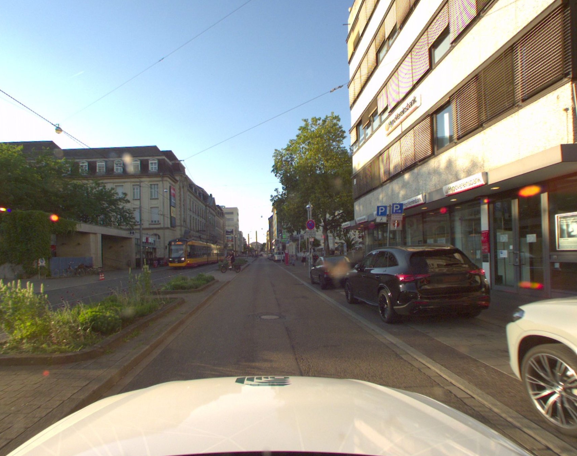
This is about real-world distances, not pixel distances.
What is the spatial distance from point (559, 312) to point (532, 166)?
20.0 ft

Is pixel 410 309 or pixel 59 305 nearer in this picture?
pixel 59 305

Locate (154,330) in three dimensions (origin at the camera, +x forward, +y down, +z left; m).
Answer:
(5.92, 1.93, 2.56)

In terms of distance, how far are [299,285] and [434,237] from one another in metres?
6.57

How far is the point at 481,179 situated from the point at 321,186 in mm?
28184

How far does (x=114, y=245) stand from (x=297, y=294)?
36097 mm

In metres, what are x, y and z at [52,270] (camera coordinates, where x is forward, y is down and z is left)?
(23.48, 3.21, 18.16)

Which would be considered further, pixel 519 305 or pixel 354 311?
pixel 354 311

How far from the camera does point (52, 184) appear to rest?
3516cm

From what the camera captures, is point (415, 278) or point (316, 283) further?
point (316, 283)

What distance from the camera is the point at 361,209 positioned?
2283cm

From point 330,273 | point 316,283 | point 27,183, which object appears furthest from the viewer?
point 27,183

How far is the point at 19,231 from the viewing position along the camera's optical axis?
2217 centimetres

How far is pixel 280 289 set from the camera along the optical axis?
14228mm

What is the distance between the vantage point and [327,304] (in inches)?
396

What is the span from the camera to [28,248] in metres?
22.2

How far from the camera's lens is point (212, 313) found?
27.3ft

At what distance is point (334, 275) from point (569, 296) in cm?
1050

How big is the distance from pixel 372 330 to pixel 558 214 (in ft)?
19.5

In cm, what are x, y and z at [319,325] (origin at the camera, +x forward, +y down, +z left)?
(699, 206, -64)

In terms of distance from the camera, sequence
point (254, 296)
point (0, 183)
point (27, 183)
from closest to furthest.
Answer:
point (254, 296)
point (0, 183)
point (27, 183)

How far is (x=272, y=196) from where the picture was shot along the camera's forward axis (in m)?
44.5

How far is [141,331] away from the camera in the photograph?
19.4 ft
